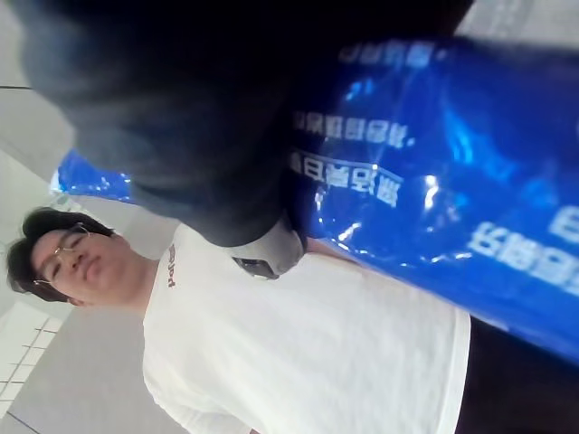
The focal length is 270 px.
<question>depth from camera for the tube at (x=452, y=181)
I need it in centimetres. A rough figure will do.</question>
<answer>It's 5 centimetres away.</answer>
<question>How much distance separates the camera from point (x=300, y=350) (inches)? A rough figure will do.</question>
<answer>Point (x=300, y=350) sits about 15 inches away.</answer>
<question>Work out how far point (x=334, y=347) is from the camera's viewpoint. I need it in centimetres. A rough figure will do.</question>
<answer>38 centimetres or so.</answer>
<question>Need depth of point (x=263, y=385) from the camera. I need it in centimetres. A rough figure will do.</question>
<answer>Its depth is about 41 centimetres.</answer>
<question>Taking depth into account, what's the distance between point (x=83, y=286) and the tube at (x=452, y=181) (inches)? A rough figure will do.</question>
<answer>Roughly 24 inches.</answer>
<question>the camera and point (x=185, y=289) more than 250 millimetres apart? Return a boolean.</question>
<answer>true</answer>
